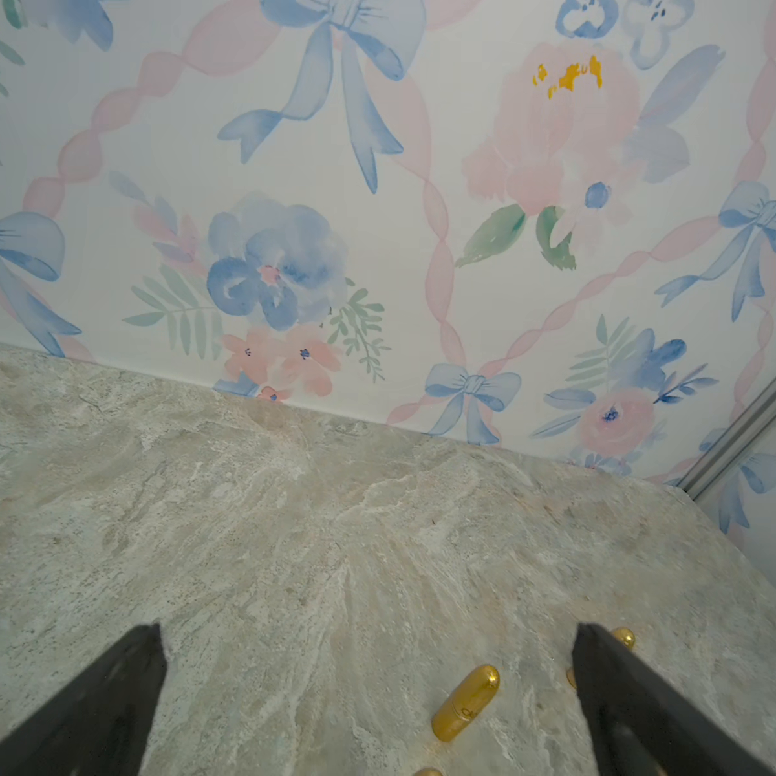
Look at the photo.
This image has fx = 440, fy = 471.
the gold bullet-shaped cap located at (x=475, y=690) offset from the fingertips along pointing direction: 10 cm
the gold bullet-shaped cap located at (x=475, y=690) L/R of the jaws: right
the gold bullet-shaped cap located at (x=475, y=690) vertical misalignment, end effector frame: down 19 cm
